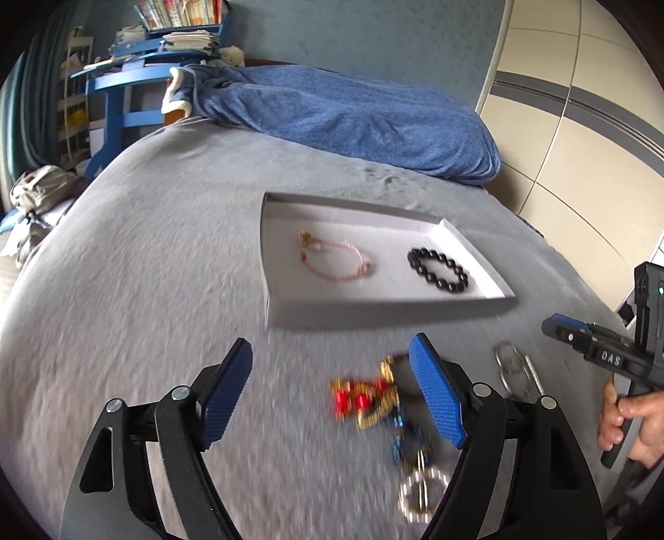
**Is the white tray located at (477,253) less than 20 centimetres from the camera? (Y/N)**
N

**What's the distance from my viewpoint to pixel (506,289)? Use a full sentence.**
Along the camera's viewing axis, pixel (506,289) is 27.4 centimetres out.

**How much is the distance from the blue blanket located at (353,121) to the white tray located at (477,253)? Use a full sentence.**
Between the blue blanket located at (353,121) and the white tray located at (477,253), the distance is 71.2 centimetres.

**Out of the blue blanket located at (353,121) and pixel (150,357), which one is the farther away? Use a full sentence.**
Depth comparison of the blue blanket located at (353,121) and pixel (150,357): the farther is the blue blanket located at (353,121).

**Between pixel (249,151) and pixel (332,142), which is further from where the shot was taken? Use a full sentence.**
In this photo, of pixel (332,142) and pixel (249,151), the more distant one is pixel (332,142).

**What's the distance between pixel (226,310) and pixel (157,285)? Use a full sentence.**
The distance of pixel (226,310) from pixel (157,285) is about 7.3 centimetres.

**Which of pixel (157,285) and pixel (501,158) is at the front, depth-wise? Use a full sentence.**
Between pixel (501,158) and pixel (157,285), the nearer to the camera turns out to be pixel (157,285).

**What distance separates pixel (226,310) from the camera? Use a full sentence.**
The camera is separated from pixel (226,310) by 19.6 centimetres.

